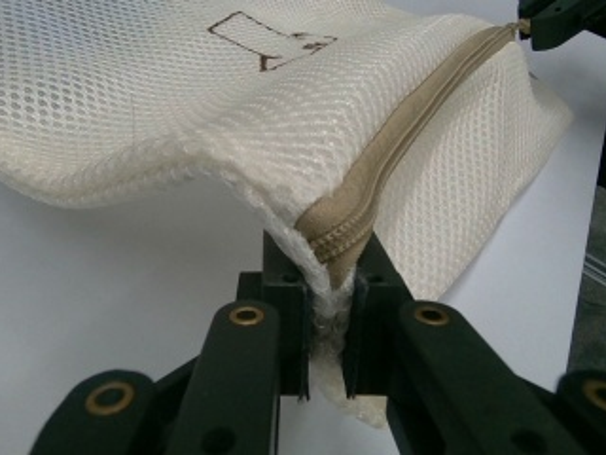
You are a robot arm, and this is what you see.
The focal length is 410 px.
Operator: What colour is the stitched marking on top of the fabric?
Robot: Dark brown
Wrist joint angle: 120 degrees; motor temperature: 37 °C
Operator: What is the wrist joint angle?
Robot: 120 degrees
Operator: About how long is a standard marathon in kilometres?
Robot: About 42 kilometres
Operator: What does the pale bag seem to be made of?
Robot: Mesh fabric
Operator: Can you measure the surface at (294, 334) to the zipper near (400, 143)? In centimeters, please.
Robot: 9.4
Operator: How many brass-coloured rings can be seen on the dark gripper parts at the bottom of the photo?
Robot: There are four brass-coloured rings.
